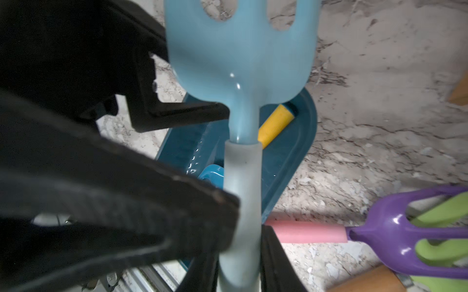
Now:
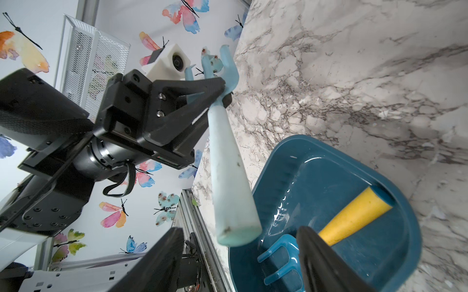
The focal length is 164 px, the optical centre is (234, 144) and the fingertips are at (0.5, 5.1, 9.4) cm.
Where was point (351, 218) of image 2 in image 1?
[267, 131]
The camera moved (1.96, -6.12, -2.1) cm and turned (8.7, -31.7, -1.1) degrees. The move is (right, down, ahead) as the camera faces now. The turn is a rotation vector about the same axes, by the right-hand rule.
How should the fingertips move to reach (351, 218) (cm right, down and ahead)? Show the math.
Same point in image 1: (267, 131)
Lens distortion: small, but non-square pixels can throw off triangulation
Depth ≈ 18.2 cm
Right of the camera ≈ 13.0 cm
Down from the camera ≈ 7.7 cm
Offset = (right, down, depth) − fingertips = (13.0, 7.7, 18.2) − (0.5, 5.1, 9.4) = (12.5, 2.6, 8.8) cm
Would the fingertips close on that exact spot? no
